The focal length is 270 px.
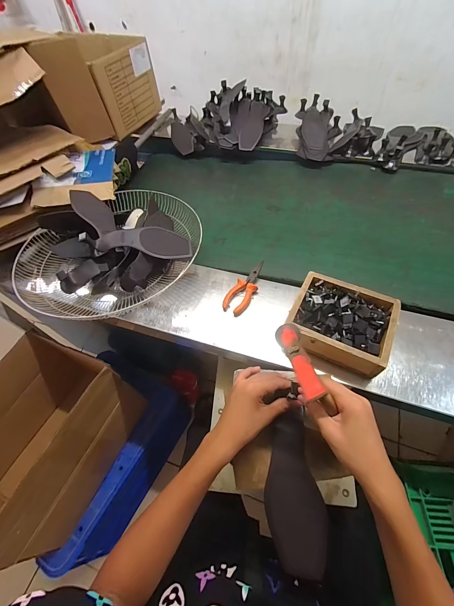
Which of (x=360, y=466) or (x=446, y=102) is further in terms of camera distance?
(x=446, y=102)

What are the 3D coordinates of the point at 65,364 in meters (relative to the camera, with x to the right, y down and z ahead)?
(-0.586, 0.225, 0.966)

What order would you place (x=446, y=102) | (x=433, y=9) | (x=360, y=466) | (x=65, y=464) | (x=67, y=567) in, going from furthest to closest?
(x=446, y=102)
(x=433, y=9)
(x=67, y=567)
(x=65, y=464)
(x=360, y=466)

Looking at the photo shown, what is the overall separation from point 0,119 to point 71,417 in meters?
1.044

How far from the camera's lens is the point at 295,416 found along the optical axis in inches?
16.36

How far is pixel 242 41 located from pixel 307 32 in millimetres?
348

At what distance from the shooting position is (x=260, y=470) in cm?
39.7

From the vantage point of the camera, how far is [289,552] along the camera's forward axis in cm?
35.8

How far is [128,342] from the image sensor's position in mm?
1157

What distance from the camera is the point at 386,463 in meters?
0.310

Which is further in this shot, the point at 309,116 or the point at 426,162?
the point at 309,116

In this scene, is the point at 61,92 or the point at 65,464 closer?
the point at 65,464

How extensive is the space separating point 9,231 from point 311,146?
0.946 m

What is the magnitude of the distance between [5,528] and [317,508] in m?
0.653

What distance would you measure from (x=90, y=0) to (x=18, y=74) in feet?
4.659

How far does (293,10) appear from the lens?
1.326 m

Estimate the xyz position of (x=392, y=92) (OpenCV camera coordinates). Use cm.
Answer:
(89.0, -113.3, 143.0)

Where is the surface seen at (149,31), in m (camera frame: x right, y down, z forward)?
(-0.452, -1.574, 1.541)

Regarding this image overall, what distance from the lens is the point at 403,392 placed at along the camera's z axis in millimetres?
472

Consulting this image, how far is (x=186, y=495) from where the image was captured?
356mm

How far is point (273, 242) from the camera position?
2.403ft

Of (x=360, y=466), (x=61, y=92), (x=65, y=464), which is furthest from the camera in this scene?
(x=61, y=92)

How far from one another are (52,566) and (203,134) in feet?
4.762
